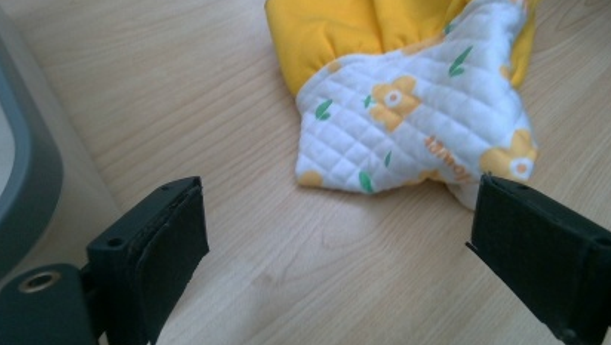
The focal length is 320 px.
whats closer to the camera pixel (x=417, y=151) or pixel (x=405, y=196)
I'd say pixel (x=417, y=151).

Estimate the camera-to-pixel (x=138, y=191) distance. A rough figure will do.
About 19 cm from the camera.

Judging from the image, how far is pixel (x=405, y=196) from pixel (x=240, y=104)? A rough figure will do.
Roughly 12 cm in a straight line.

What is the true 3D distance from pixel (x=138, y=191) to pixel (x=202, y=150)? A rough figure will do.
Approximately 4 cm.

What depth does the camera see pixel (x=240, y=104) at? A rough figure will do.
It's about 22 cm away.

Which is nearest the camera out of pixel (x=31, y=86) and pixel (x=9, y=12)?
The closer one is pixel (x=31, y=86).

